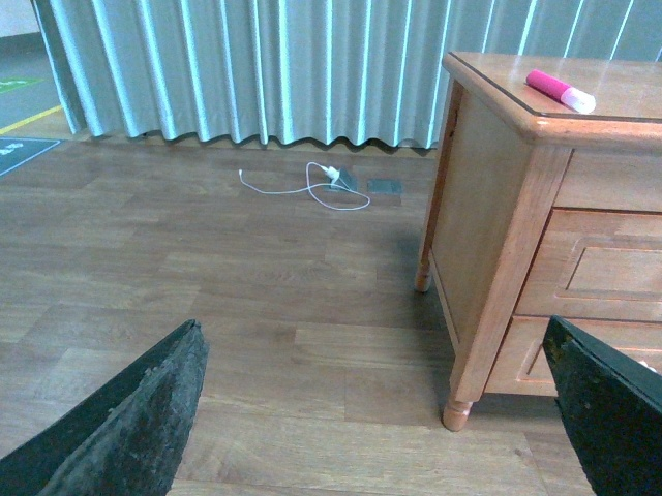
Q1. Depth-wise, the spot at pixel [332, 216] or the spot at pixel [387, 363]: which comes first?
A1. the spot at pixel [387, 363]

Q2. Depth-wise, the spot at pixel [50, 315] or the spot at pixel [215, 63]: which comes first?
A2. the spot at pixel [50, 315]

Q3. Could you work out the distance between the spot at pixel [108, 82] and the spot at pixel [215, 63]? Roughly is fine.
A3. 0.5 m

